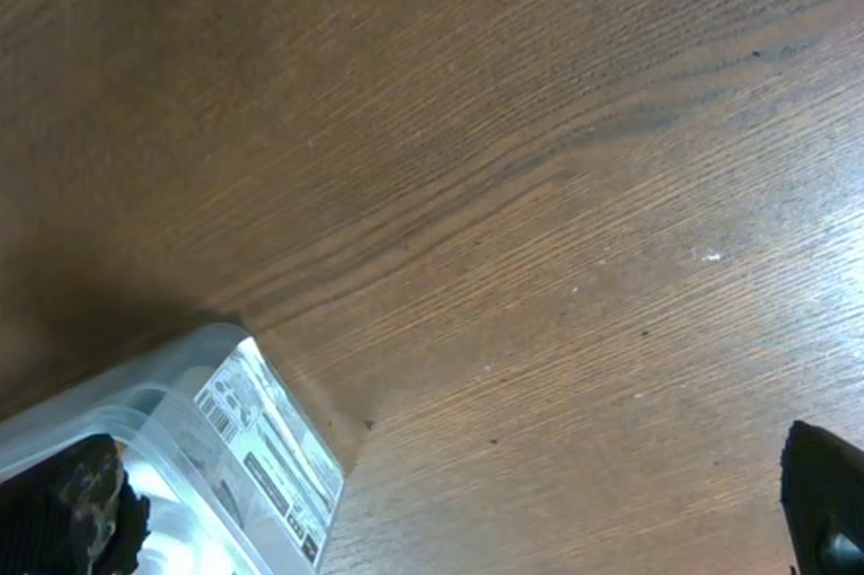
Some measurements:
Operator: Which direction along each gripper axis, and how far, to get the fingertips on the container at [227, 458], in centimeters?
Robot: left by 7.9, down by 11.0 and forward by 11.7
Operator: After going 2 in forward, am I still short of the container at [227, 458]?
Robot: Yes.
